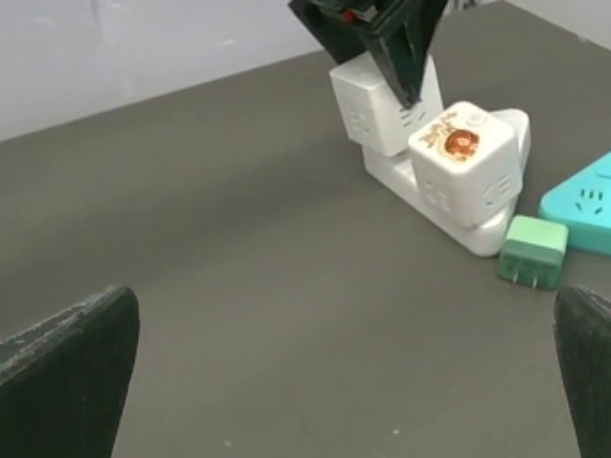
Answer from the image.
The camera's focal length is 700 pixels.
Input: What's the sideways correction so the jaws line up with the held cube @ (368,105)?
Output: Right: 0.8cm
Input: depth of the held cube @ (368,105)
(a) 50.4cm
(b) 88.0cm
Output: a
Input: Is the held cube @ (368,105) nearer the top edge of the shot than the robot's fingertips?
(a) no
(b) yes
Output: b
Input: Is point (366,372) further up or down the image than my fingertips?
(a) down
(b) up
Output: a
